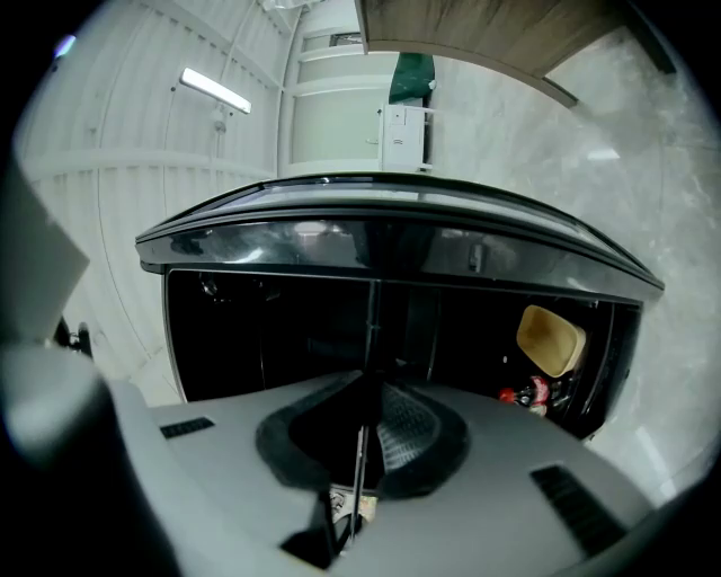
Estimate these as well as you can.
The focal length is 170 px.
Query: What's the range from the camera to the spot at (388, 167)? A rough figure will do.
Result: about 226 cm
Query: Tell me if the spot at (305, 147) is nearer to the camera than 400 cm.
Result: yes
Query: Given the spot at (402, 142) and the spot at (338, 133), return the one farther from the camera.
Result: the spot at (338, 133)
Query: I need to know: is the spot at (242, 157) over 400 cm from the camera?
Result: no
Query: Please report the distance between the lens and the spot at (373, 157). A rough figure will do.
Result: about 246 cm
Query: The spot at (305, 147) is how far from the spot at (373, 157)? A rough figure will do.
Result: about 129 cm
